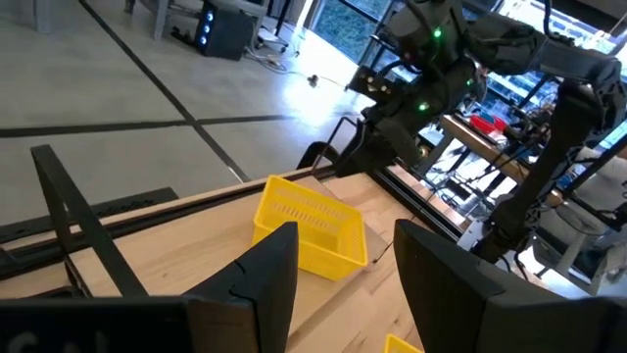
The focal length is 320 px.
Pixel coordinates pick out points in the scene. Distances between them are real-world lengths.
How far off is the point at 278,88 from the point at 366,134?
10.958 feet

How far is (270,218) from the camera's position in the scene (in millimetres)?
477

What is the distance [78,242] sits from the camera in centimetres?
34.7

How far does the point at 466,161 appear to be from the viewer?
3043 millimetres

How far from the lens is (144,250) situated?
348 millimetres

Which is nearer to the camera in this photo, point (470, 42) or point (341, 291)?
point (470, 42)

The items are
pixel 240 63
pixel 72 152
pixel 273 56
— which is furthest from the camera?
pixel 273 56

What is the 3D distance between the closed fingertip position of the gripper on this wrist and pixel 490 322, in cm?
5.7

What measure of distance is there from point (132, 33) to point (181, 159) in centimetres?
191.0

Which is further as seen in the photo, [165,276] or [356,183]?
[356,183]

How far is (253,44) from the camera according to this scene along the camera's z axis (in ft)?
13.285

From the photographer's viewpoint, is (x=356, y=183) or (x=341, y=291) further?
(x=356, y=183)

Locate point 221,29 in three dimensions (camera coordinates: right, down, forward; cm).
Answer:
(-99.5, -157.5, 331.3)

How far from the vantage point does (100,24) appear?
2.856m

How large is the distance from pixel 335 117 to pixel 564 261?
8.273 ft

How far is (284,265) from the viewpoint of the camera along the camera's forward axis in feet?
0.261

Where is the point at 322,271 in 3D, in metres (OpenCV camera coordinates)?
(0.009, 0.126, 0.439)

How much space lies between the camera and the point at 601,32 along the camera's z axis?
3.448m

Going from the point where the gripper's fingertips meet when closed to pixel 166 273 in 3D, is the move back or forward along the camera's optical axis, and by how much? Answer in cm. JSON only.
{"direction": "forward", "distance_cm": 23.1}

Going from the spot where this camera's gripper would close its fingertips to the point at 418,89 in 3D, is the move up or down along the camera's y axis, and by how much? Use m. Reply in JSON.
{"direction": "up", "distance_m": 0.127}

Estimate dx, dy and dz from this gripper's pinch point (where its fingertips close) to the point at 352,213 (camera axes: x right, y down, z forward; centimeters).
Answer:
(4.5, 3.2, 37.9)

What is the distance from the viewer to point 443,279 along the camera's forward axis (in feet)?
0.240

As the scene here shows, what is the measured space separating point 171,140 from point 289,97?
1733mm

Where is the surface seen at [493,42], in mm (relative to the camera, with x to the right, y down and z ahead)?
(197, -153, 350)

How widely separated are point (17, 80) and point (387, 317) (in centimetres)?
238.9

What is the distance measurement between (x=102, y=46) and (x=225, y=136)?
4.421 feet

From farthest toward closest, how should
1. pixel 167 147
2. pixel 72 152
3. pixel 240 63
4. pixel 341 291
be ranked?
pixel 240 63 → pixel 167 147 → pixel 72 152 → pixel 341 291
